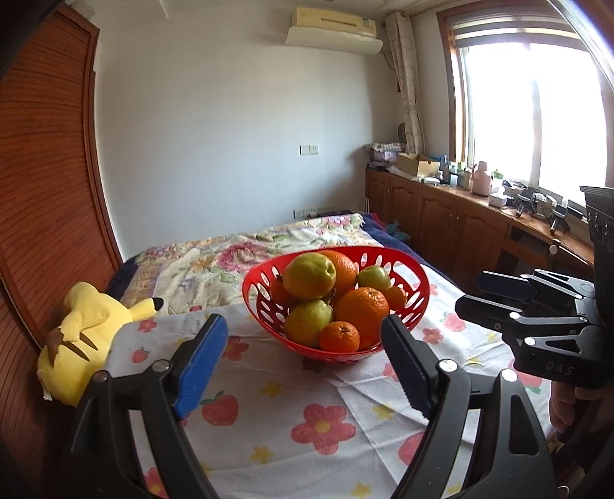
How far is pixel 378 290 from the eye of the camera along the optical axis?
12.65 inches

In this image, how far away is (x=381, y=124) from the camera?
2028 mm

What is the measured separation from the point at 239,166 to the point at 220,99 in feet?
2.04

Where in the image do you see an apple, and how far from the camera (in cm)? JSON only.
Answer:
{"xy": [373, 277], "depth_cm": 32.7}

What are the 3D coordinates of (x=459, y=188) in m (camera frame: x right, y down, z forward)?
(1.122, -0.480, 1.406)

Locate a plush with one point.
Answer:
(83, 341)

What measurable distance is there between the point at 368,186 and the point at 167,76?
2.15 meters

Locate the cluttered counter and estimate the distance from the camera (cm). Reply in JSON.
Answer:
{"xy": [499, 195], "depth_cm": 101.9}

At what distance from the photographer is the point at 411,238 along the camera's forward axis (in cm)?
177.4

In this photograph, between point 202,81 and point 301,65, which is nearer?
point 202,81

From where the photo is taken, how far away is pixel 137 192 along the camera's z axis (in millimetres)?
1634

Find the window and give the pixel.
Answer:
[537, 107]

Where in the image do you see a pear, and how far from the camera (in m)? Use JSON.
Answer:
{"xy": [308, 276], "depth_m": 0.272}

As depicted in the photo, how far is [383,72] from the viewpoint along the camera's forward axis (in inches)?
69.32

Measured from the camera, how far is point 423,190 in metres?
1.52

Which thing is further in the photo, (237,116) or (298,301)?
(237,116)

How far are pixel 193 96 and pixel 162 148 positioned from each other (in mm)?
502

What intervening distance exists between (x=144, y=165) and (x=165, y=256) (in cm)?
108.7

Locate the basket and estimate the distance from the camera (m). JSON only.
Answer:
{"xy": [261, 303], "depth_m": 0.312}

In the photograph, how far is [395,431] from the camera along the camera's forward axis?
0.19 metres

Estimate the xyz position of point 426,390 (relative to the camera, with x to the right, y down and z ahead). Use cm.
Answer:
(4.0, 4.5, 6.1)

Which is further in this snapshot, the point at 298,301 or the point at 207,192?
the point at 207,192

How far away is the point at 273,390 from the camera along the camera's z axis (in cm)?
25.7
